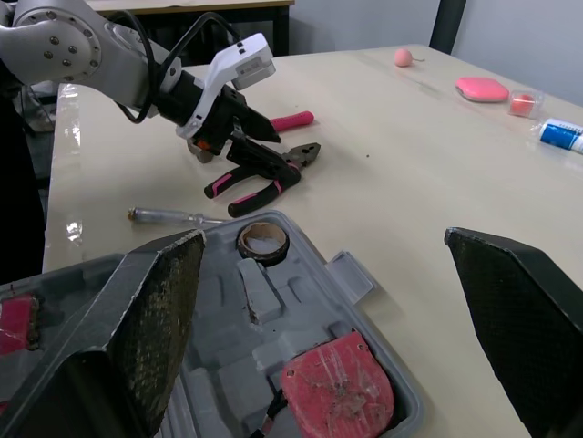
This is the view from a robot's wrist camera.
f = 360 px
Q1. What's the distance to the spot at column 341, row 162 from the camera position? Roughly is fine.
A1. 44 cm

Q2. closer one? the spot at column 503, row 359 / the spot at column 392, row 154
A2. The spot at column 503, row 359

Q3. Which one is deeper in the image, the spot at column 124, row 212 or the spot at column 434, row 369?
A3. The spot at column 124, row 212

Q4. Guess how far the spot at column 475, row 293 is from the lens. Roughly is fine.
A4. 9 cm

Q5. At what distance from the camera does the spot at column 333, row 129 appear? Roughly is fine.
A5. 51 cm

